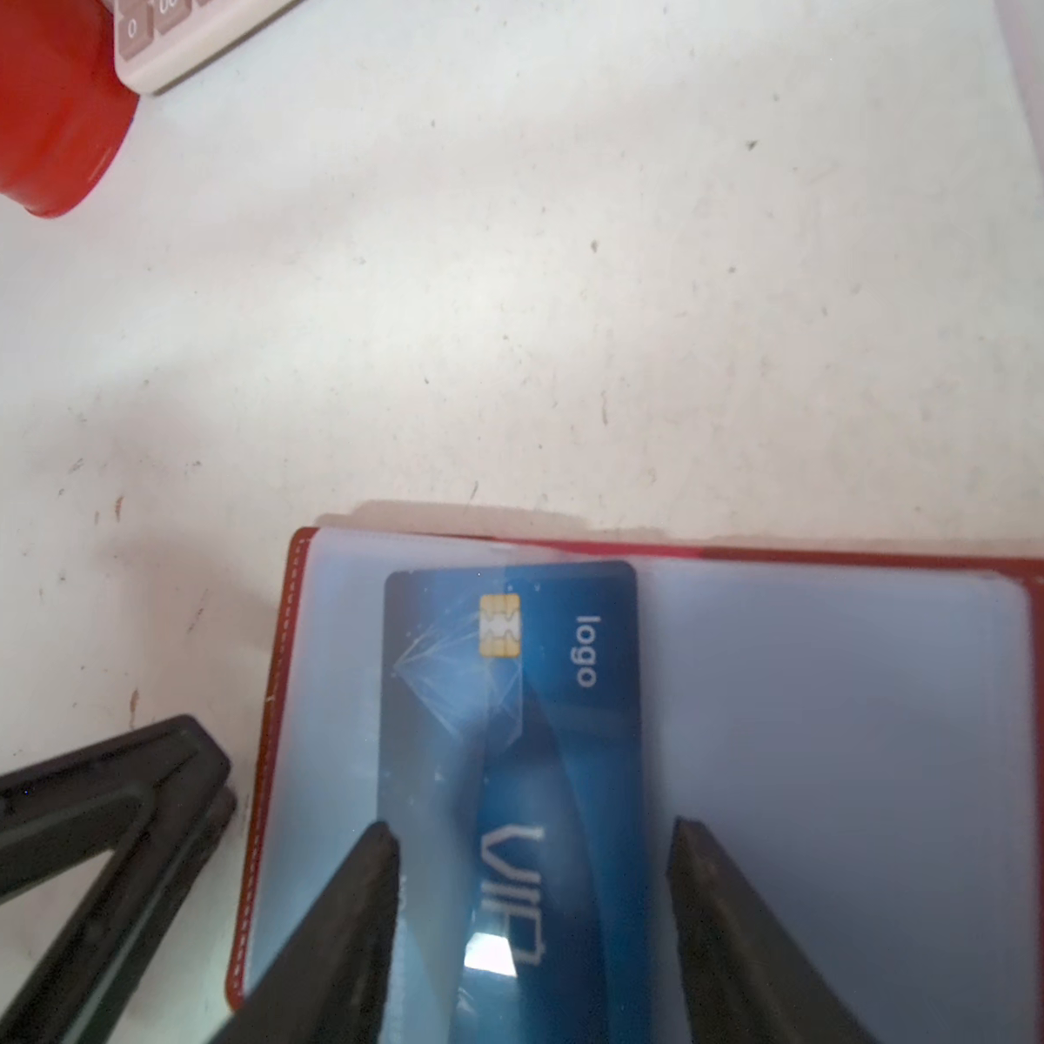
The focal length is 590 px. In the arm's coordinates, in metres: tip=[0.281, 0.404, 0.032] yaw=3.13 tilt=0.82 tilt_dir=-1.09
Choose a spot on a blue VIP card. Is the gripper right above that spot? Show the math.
Blue VIP card: pixel (512, 704)
Where the gripper would land: (550, 846)
Error right in the picture ≈ -0.007 m
Error up in the picture ≈ 0.022 m
Picture right, in the arm's axes = (cos(yaw), sin(yaw)) = (cos(3.13), sin(3.13)) = (-1.000, 0.012)
Picture up, in the arm's axes = (-sin(yaw), cos(yaw)) = (-0.012, -1.000)
Move = error right · picture right + error up · picture up = -0.007 · (-1.000, 0.012) + 0.022 · (-0.012, -1.000) = (0.007, -0.022) m
Target = tip + move = (0.281, 0.404) + (0.007, -0.022) = (0.288, 0.382) m
Length of the move = √(0.007² + (-0.022)²) = 0.023 m
Lined up (within 0.02 m)? 0.023 ≥ 0.02, so no
